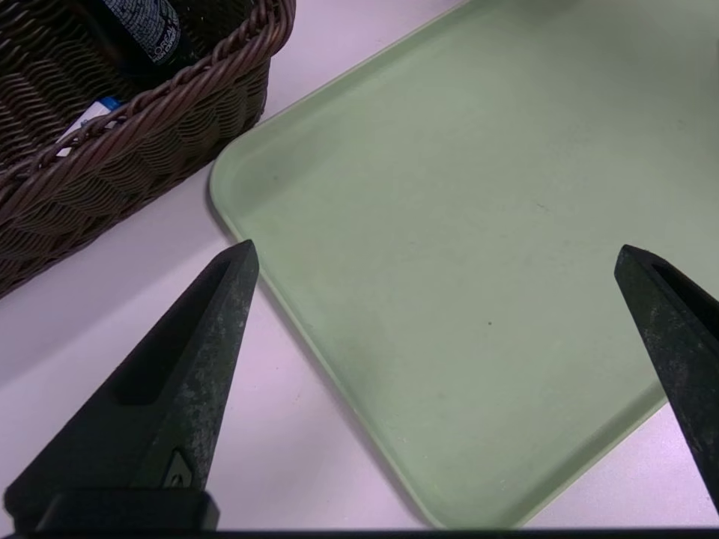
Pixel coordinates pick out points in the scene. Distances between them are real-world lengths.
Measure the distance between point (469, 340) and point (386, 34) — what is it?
0.223 m

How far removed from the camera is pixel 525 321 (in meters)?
0.266

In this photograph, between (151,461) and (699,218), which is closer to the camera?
(151,461)

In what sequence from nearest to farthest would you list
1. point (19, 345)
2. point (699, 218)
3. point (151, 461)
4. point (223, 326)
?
1. point (151, 461)
2. point (223, 326)
3. point (699, 218)
4. point (19, 345)

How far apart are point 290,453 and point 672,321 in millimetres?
215

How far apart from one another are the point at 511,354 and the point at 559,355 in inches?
1.02

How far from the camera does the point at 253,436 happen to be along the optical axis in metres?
0.265

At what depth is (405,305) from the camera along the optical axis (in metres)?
0.277

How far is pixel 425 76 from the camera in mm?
323

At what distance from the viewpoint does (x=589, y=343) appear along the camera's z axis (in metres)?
0.259

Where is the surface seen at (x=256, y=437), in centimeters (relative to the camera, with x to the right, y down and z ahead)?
(-5.5, 9.1, 26.5)

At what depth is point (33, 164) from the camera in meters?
0.208

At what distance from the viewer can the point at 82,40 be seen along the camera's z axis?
33.9cm

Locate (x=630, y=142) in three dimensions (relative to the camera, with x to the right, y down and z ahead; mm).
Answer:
(173, -81, 292)

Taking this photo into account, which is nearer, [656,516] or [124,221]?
[656,516]

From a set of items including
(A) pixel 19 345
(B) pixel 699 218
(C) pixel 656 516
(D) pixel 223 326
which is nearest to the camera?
(D) pixel 223 326

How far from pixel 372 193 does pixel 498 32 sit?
0.150m

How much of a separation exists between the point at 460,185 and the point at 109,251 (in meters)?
0.220

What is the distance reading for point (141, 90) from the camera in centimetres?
30.4

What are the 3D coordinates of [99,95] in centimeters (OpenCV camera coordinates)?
(-16.7, -11.3, 32.5)

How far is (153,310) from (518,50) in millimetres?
290

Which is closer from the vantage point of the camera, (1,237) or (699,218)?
(1,237)

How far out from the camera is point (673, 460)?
0.778 feet
